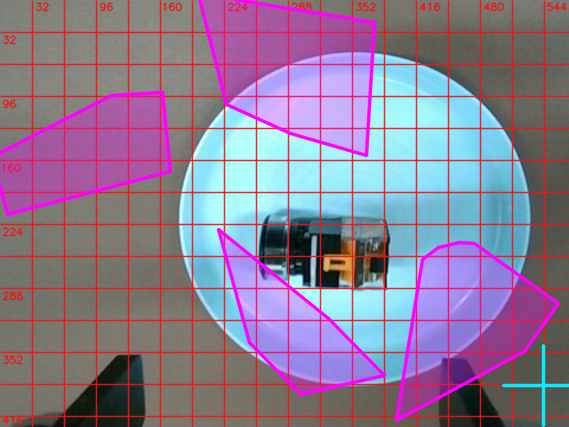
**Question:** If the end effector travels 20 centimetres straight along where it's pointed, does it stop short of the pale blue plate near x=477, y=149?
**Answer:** no

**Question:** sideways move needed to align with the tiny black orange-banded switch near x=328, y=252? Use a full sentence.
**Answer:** Measured sideways from the fingers, the position of the tiny black orange-banded switch near x=328, y=252 is 1.3 centimetres to the right.

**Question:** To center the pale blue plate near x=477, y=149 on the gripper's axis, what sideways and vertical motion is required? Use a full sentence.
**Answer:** Along its own axes, the gripper should go toward the pale blue plate near x=477, y=149 by 9.1 centimetres to the right and 7.7 centimetres up.

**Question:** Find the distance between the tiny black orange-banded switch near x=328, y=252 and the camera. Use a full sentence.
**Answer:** The photo places the tiny black orange-banded switch near x=328, y=252 at a depth of 25.3 centimetres.

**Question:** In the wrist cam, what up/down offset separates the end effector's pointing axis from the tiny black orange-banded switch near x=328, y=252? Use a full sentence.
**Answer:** In the wrist camera image, the vertical offset of the tiny black orange-banded switch near x=328, y=252 from the gripper's pointing line is 2.5 centimetres up.

